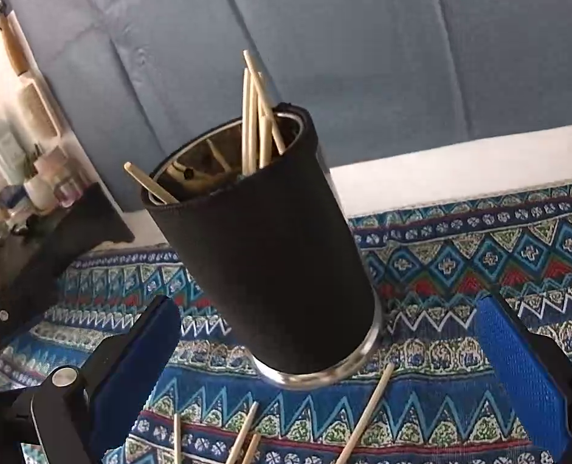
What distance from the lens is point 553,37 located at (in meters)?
0.271

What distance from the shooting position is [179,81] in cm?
43.4

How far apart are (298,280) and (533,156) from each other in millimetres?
316

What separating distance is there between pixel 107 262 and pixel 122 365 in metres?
0.465

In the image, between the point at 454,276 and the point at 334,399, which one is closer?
the point at 334,399

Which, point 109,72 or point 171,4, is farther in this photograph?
point 109,72

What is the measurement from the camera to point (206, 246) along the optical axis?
0.186m

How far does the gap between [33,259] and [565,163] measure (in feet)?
2.389

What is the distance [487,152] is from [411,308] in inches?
8.90

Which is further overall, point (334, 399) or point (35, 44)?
point (35, 44)

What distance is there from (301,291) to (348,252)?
40 millimetres

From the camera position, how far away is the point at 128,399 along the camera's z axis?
0.083 meters

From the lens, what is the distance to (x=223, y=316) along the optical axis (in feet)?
0.791

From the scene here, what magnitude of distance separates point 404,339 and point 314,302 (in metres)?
0.081

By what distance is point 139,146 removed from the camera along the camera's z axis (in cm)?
53.0

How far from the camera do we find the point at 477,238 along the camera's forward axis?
0.949 ft

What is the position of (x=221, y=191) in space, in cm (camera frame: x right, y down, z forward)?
(-2.9, -1.8, 16.6)

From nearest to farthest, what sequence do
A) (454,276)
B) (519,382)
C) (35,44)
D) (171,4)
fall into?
(519,382)
(454,276)
(171,4)
(35,44)

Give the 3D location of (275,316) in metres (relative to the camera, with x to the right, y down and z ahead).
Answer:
(-0.006, 0.049, 0.215)

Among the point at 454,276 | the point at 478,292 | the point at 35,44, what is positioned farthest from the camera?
the point at 35,44

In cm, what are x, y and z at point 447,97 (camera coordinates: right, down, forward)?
(17.3, -14.4, 35.7)

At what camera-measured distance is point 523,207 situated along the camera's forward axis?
28.5 centimetres

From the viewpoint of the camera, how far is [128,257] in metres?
0.477
